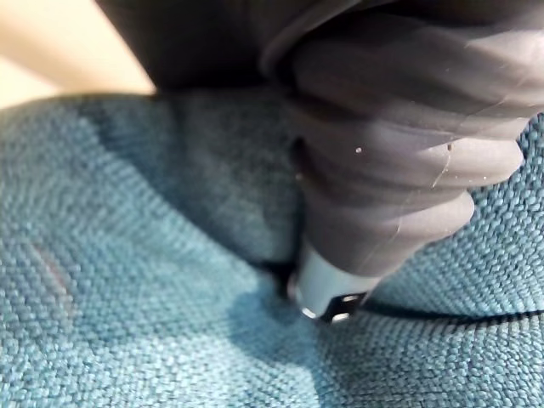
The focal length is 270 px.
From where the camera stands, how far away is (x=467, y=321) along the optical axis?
0.262 ft

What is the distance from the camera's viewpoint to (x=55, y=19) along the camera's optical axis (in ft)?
0.329

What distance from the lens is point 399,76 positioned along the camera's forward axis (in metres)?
0.055

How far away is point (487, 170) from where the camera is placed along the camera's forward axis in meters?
0.063

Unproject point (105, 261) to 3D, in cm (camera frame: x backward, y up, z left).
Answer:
(-7.7, -1.2, 4.9)

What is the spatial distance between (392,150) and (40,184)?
0.092 metres

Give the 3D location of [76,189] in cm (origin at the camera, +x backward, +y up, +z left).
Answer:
(-7.6, 0.8, 5.7)

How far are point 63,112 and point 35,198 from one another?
0.083 feet

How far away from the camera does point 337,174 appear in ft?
0.219

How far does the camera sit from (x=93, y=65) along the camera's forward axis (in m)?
0.109

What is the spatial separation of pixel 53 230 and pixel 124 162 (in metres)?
0.027

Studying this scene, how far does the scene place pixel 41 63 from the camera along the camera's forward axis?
0.107 m

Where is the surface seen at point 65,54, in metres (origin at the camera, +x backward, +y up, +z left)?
(-0.107, 0.067, 0.086)

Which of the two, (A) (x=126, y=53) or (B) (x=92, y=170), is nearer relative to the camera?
(B) (x=92, y=170)

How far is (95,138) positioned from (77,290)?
4.3 cm

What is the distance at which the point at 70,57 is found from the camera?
0.351ft

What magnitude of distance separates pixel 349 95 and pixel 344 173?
0.058ft

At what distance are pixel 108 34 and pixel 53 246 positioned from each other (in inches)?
3.40

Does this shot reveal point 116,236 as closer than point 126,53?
Yes

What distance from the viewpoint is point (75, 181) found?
0.076m
